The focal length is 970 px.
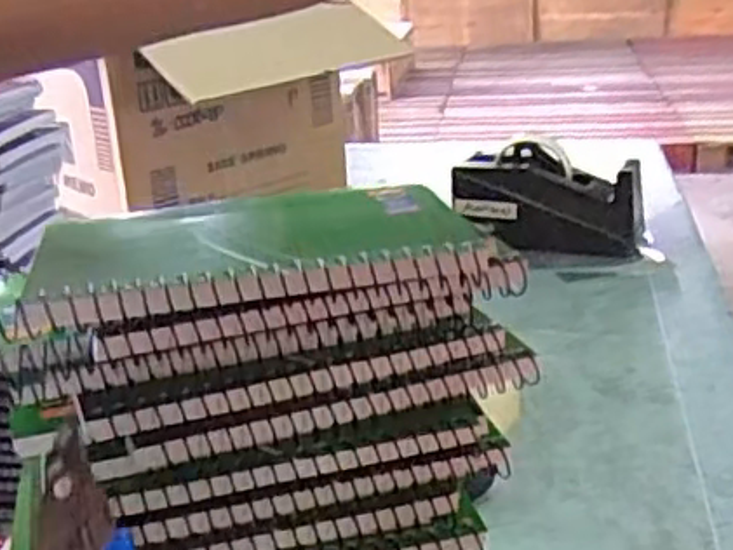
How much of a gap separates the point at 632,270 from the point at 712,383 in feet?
0.835

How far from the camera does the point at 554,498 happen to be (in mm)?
648

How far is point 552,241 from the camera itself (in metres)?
1.085

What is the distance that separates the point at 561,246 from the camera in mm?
1084

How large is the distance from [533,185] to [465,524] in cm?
82.9

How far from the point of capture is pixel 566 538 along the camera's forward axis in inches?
23.83

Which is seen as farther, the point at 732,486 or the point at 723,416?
the point at 723,416

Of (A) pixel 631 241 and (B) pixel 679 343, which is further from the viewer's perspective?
(A) pixel 631 241

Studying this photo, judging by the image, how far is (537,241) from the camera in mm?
1090

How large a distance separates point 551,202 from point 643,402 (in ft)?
1.252

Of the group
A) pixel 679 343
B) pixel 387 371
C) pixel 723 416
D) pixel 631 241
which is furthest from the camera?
pixel 631 241

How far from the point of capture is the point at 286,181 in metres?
1.072

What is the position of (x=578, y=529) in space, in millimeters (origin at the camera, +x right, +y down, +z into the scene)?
(133, 160, 616)

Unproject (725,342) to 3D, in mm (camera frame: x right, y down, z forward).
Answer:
(315, 59, 866)

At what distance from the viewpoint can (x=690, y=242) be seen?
3.559 ft

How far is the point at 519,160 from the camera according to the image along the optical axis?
3.627 ft

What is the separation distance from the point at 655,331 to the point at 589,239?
216 millimetres

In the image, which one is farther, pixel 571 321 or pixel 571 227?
pixel 571 227

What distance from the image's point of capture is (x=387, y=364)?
0.292m

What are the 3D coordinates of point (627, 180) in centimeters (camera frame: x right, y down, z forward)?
(28.6, -10.4, 107.8)

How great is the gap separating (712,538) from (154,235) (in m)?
0.443

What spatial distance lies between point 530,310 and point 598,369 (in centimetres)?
12.9

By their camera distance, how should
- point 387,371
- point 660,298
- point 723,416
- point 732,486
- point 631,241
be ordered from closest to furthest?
point 387,371 → point 732,486 → point 723,416 → point 660,298 → point 631,241
